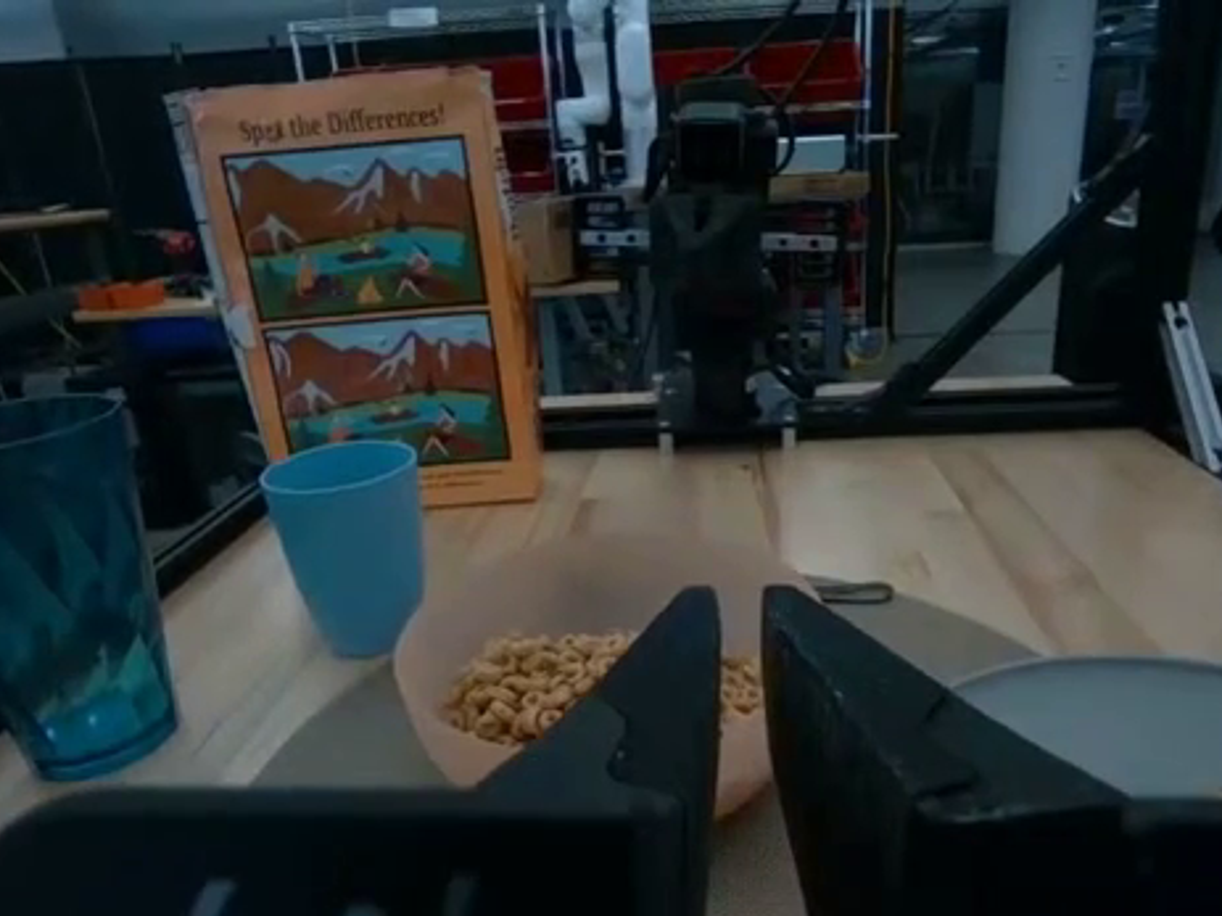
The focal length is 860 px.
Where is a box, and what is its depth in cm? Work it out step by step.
Position in the image: (349, 162)
Edge pixels: (242, 317), (517, 267)
Size in pixels = sqrt((517 - 242)^2 + (317 - 267)^2) = 280 px
Physical size ≈ 20.8 cm
Distance from the camera = focal length * physical size / size in pixels = 860 * 20.8 / 280 = 63.9 cm
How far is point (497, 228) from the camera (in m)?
0.603
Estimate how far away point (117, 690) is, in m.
0.384
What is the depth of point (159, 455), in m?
2.961
